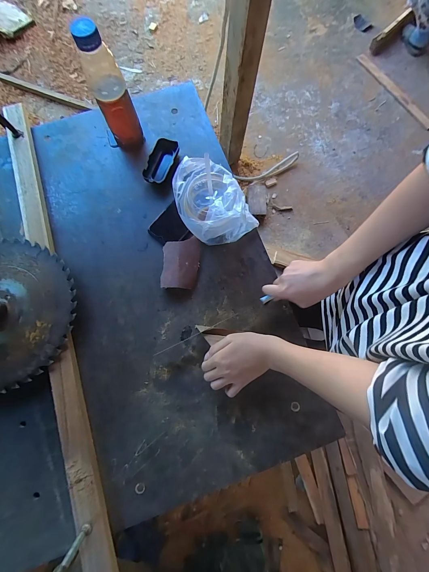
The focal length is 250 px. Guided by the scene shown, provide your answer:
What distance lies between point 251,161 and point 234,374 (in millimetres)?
1313

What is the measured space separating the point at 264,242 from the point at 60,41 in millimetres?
1762

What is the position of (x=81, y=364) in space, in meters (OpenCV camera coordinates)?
(-0.251, 0.147, 0.474)

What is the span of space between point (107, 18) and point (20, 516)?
2415mm

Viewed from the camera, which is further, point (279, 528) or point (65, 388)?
point (279, 528)

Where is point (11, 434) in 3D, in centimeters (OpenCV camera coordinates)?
(-36.4, 26.6, 45.1)

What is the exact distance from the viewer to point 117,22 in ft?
5.245

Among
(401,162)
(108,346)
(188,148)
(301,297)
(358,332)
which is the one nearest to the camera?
(358,332)

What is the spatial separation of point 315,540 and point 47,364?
125.1cm

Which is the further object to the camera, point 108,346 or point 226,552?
point 226,552

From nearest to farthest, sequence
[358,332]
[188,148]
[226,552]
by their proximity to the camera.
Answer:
1. [358,332]
2. [188,148]
3. [226,552]

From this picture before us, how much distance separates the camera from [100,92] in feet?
1.454

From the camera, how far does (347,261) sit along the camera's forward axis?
0.391 meters

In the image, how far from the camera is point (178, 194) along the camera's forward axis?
42.8 centimetres

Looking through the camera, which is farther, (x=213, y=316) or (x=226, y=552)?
(x=226, y=552)

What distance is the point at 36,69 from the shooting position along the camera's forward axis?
4.866 ft

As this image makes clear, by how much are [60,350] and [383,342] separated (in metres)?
0.511

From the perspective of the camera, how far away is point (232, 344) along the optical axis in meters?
0.422

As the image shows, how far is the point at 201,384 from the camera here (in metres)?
0.471

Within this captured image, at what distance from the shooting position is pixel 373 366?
0.290 m

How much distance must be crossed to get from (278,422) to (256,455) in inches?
2.61

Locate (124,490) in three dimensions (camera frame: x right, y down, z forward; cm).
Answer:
(-15.3, 35.0, 43.1)

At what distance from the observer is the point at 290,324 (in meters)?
0.487
